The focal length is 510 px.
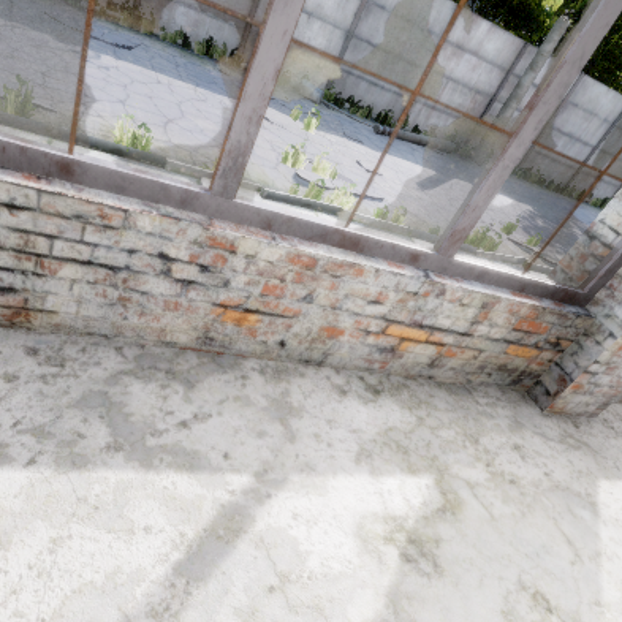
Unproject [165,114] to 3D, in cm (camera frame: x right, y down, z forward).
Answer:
(-266, -349, 930)

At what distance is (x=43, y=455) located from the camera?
1768mm

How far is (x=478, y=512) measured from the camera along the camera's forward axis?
2536 mm

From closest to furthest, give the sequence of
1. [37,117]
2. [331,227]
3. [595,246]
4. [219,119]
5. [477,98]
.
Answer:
[331,227] < [595,246] < [37,117] < [219,119] < [477,98]

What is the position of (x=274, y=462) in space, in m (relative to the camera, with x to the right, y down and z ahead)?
(-0.17, 0.69, 2.22)

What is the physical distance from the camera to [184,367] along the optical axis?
97.0 inches

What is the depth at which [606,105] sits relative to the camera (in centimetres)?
2079

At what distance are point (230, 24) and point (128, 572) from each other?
16.3m

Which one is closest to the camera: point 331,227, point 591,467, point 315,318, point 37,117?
point 331,227

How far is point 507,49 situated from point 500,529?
63.0 feet

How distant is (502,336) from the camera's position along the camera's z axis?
10.8ft

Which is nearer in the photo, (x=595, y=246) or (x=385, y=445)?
(x=385, y=445)

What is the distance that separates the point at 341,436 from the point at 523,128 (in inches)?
66.6

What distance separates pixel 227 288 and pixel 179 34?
14814mm

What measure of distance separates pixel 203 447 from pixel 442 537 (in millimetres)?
1172

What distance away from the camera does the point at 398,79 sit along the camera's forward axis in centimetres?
1761

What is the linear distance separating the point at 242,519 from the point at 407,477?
0.96 m

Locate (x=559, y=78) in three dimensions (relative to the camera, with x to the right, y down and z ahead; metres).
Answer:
(1.08, -1.01, 2.41)

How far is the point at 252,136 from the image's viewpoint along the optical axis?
7.00 ft

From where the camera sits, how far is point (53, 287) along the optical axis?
83.9 inches

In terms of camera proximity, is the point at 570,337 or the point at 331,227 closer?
the point at 331,227

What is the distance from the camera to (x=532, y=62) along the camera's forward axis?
58.1 ft
